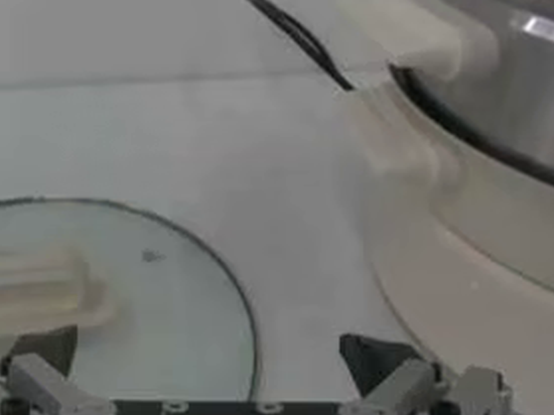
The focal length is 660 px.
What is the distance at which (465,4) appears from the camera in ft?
1.01

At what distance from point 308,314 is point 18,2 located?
401 mm

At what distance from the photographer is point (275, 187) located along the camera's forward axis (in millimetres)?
538

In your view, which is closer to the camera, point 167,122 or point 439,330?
point 439,330

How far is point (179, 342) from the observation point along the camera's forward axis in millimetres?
390

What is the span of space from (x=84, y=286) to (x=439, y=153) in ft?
0.66

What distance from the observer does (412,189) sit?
345 millimetres

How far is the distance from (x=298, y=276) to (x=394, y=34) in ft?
0.65

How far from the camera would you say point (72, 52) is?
624 mm

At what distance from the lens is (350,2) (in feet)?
1.12

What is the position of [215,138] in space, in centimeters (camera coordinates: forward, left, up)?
(58.8, 5.7, 6.3)

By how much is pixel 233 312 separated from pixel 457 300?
132mm

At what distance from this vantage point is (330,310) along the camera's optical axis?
43.4 centimetres

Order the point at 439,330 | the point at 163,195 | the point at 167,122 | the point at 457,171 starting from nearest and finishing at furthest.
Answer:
the point at 457,171 < the point at 439,330 < the point at 163,195 < the point at 167,122

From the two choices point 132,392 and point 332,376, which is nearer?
point 132,392

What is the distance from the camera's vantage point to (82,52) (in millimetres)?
627

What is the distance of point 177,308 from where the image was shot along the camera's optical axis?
41.2 cm

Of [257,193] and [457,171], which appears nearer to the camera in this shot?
[457,171]

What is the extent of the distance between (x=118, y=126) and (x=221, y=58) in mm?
144

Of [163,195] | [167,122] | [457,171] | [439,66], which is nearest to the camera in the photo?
[439,66]

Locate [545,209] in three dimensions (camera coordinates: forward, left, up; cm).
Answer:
(31.3, -11.8, 0.0)

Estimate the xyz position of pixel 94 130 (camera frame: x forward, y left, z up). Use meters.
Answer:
(0.579, 0.168, 0.071)

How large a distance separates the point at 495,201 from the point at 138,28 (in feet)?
1.38
